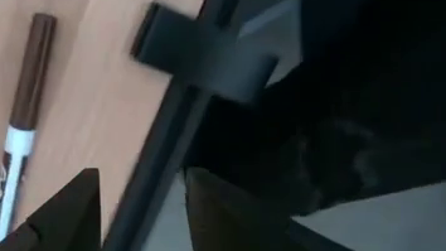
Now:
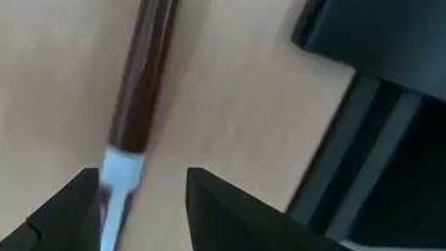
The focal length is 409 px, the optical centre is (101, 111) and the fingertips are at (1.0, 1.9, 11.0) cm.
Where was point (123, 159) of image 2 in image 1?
[20, 135]
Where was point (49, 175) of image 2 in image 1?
out of view
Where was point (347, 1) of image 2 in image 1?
[161, 34]
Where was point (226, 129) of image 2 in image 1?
[91, 111]
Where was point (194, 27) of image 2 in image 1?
[67, 43]
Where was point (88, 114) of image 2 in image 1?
out of view
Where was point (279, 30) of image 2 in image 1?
[122, 46]
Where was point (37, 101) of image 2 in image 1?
out of view
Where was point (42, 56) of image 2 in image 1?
out of view
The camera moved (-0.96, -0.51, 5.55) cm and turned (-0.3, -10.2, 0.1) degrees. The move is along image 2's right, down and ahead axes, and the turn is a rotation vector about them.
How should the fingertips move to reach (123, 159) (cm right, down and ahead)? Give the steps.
In image 1: (20, 135)
Lens distortion: small
Corrected for the turn = (20, 135) rotated by (0.3, 10.2, -0.1) degrees = (94, 132)
Parallax in x = 94 - 123 = -29 px
Pixels from centre = 94 - 101 = -7 px
Depth = (focal length * move right - pixels from centre * move ahead) / parallax = (409 * (-0.96) - (-7) * 5.55) / (-29) = (-392.64 - (-38.85)) / (-29) = -353.79 / (-29) = 12.2 cm
Right of the camera = (x - centre x) * depth / focal length = (123 - 101) * 12.2 / 409 = 0.7 cm
Down from the camera = (y - centre y) * depth / focal length = (159 - 111) * 12.2 / 409 = 1.4 cm
From the fingertips = (right, down, depth) - fingertips = (0.7, 1.4, 12.2) - (1.0, 1.9, 11.0) = (-0.3, -0.5, 1.2) cm
Would closing now pinch that exact spot? maybe
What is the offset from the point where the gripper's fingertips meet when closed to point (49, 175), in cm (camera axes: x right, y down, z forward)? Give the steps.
In image 1: out of view, so can't triangulate
Depth: about 12.9 cm
Right of the camera = (x - centre x) * depth / focal length = (49 - 101) * 12.9 / 409 = -1.6 cm
Down from the camera = (y - centre y) * depth / focal length = (175 - 111) * 12.9 / 409 = 2.0 cm
From the fingertips = (right, down, depth) - fingertips = (-1.6, 2.0, 12.9) - (1.0, 1.9, 11.0) = (-2.6, 0.1, 1.9) cm
Would closing now pinch that exact spot? no
